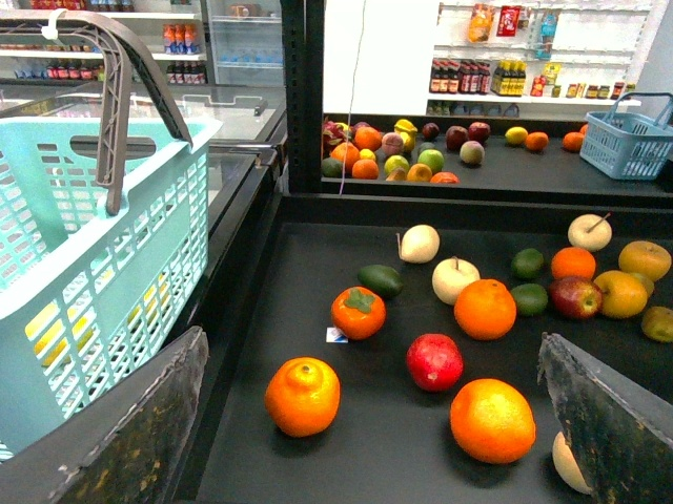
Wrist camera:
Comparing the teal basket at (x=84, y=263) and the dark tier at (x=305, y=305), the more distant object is the dark tier.
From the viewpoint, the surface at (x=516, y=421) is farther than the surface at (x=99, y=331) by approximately 0.19 m.
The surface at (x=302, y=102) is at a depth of 0.91 m.
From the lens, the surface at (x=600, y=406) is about 0.08 m away.
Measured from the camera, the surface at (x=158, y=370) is 0.08 m away.
